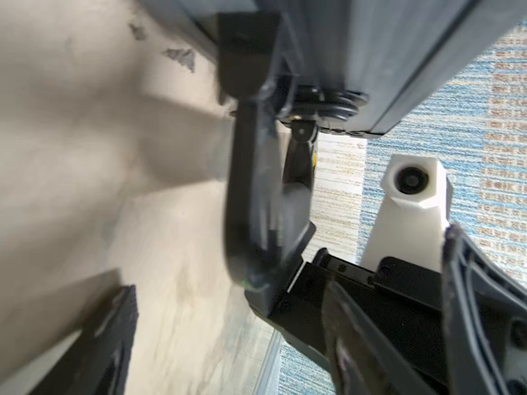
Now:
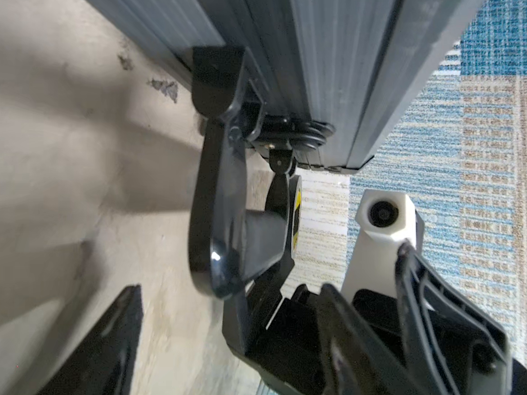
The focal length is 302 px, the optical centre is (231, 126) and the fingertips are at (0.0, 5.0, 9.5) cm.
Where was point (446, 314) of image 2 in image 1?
[485, 292]
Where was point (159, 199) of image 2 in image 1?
[180, 176]
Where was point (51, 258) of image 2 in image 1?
[70, 253]
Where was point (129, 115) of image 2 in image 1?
[144, 89]
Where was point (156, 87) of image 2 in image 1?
[172, 57]
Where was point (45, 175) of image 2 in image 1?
[56, 168]
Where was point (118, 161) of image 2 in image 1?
[136, 142]
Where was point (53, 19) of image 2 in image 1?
out of view
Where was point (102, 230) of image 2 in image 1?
[122, 216]
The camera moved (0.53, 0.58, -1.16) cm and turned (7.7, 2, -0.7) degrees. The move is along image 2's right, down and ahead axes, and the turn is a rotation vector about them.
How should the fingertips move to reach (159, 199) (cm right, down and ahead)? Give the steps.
Same point in image 1: (180, 176)
Lens distortion: small
Corrected for the turn = (180, 176) rotated by (-7.7, -2, 0.7) degrees = (166, 219)
Parallax in y = 219 - 199 = 20 px
Pixels from centre = 219 - 126 = 93 px
Depth = (focal length × move down - pixels from centre × move ahead) / parallax = (302 × 0.58 - 93 × (-1.16)) / 20 = (175.16 - (-107.88)) / 20 = 283.04 / 20 = 14.2 cm
Right of the camera ≈ -3.4 cm
Down from the camera ≈ 3.2 cm
Offset = (right, down, depth) - fingertips = (-3.4, 3.2, 14.2) - (0.0, 5.0, 9.5) = (-3.4, -1.8, 4.7) cm
Between the fingers? no
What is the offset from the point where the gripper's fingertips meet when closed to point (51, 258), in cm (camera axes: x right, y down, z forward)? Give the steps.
Same point in image 1: (70, 253)
Lens distortion: small
Corrected for the turn = (70, 253) rotated by (-7.7, -2, 0.7) degrees = (42, 305)
Parallax in y = 305 - 258 = 47 px
Pixels from centre = 305 - 126 = 179 px
Depth = (focal length × move down - pixels from centre × move ahead) / parallax = (302 × 0.58 - 179 × (-1.16)) / 47 = (175.16 - (-207.64)) / 47 = 382.8 / 47 = 8.1 cm
Right of the camera ≈ -4.9 cm
Down from the camera ≈ 3.4 cm
Offset = (right, down, depth) - fingertips = (-4.9, 3.4, 8.1) - (0.0, 5.0, 9.5) = (-4.9, -1.6, -1.4) cm
Between the fingers? no
